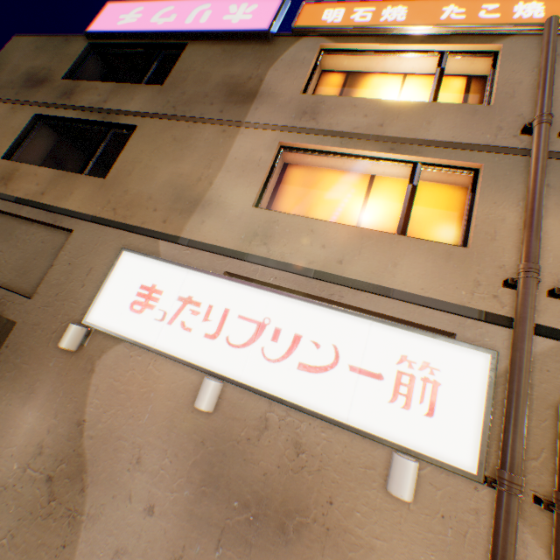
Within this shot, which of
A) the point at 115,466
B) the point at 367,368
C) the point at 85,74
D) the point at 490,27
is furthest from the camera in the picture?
the point at 85,74

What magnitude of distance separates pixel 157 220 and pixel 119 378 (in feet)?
10.0

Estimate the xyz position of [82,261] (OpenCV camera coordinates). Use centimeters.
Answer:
(-403, -38, 572)

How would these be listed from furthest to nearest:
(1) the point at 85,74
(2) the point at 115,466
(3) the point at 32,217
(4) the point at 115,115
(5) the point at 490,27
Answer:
1. (1) the point at 85,74
2. (4) the point at 115,115
3. (3) the point at 32,217
4. (5) the point at 490,27
5. (2) the point at 115,466

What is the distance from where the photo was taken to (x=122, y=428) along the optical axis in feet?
14.3

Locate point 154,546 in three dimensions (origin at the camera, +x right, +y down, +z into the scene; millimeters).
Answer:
(-1677, 3559, 3740)

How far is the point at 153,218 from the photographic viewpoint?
18.9 ft

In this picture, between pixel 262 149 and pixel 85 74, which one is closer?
pixel 262 149

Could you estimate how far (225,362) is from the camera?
4.18 meters

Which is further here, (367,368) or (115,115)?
(115,115)

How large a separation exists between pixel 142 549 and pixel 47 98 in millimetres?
11057

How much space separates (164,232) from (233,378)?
3250mm

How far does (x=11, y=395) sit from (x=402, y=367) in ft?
21.5

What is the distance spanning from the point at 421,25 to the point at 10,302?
10.4 m

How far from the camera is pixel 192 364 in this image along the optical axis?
4.27 meters

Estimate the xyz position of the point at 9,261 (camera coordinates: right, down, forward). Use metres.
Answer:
(-6.31, -0.44, 6.52)

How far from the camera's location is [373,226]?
5387mm

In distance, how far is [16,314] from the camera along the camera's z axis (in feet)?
18.3

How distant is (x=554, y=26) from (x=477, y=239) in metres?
4.39

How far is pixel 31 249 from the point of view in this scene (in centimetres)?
651

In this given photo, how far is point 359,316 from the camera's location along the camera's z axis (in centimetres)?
404

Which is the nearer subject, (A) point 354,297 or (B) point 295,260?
(A) point 354,297

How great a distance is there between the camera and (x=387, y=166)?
5488 millimetres
